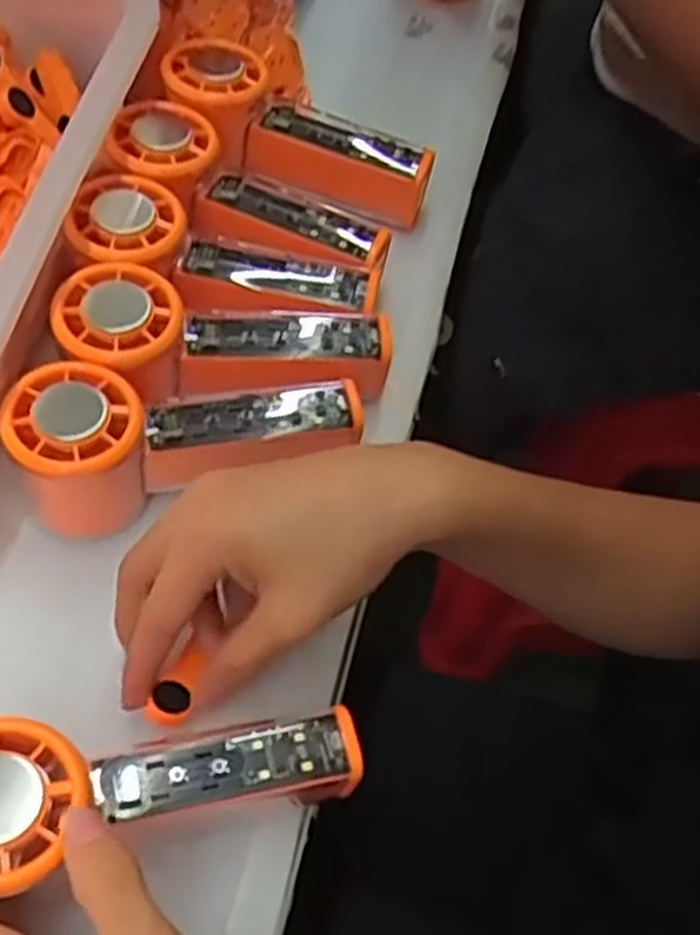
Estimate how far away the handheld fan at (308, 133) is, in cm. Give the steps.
Opposite edges: (159, 64), (420, 211)
True size ≈ 16.5 cm
Apparent size = √((420 − 159)² + (211 − 64)²) = 300 px
Focal length ≈ 860 px
Depth = focal length × true size / apparent size = 860 × 16.5 / 300 = 47.3 cm
